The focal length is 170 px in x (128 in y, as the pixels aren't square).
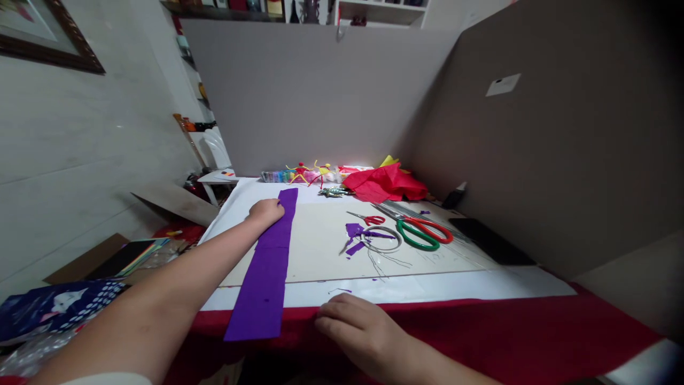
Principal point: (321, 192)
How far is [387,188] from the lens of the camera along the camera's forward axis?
0.593 meters

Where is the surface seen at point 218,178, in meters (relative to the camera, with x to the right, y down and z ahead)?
(-0.925, -0.171, 1.489)

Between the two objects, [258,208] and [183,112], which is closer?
[258,208]

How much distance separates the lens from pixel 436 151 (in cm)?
65.1

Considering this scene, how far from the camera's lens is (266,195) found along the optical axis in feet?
1.911

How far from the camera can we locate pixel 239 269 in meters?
0.301

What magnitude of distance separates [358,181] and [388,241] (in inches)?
12.48

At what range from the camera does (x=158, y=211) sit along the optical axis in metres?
1.289

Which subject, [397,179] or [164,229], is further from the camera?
[164,229]

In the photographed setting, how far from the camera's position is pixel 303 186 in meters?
0.665

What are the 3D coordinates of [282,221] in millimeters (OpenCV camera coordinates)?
(-99, 98, 421)

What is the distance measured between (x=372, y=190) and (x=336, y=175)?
7.40 inches

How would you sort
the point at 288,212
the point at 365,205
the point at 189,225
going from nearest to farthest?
the point at 288,212 < the point at 365,205 < the point at 189,225

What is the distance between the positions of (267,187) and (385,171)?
452 mm

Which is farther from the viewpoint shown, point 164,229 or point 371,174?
point 164,229

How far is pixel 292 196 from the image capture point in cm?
54.3

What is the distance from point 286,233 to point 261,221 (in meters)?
0.068

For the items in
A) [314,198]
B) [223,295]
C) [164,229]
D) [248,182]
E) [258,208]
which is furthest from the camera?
[164,229]

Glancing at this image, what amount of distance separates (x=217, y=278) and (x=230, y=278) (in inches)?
1.34

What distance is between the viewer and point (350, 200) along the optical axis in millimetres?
547

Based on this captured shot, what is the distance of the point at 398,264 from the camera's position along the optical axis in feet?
1.033

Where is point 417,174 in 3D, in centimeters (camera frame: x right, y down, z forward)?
(40.2, -10.3, 69.9)

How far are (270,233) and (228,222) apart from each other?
0.139 meters
